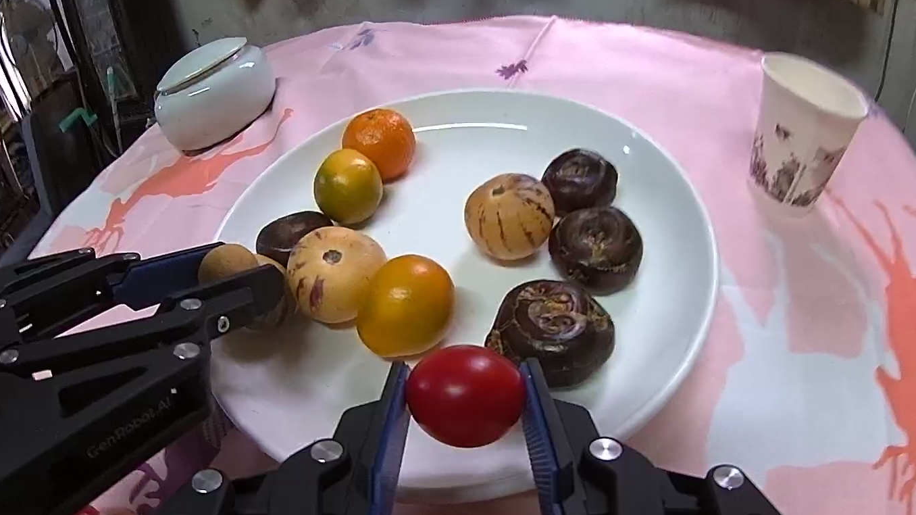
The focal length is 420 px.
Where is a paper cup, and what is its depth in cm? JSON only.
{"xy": [804, 144], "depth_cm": 16.0}
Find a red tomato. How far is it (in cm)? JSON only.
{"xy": [465, 395], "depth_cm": 9.9}
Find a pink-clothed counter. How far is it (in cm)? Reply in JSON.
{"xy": [811, 299], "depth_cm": 15.9}
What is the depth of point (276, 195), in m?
0.235
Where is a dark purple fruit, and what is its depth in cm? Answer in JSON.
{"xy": [551, 330], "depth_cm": 14.4}
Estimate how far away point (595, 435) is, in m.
0.082
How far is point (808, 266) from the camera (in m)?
0.172
